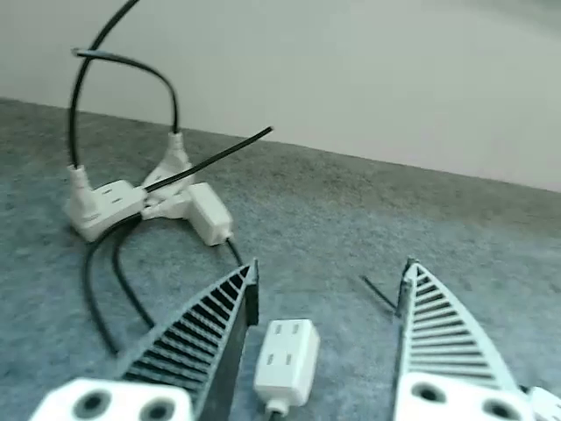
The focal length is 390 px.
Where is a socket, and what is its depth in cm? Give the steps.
Pixel: (286, 360)
Edge pixels: (257, 360), (314, 370)
Span in the image = √((314 − 257)² + (370 − 360)²) = 58 px
True span ≈ 3.6 cm
Distance from the camera = focal length × true span ÷ span in the image = 390 × 3.6 ÷ 58 = 24.2 cm
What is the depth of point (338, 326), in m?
0.30
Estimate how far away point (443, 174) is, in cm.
58.8
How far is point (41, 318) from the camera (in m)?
0.25
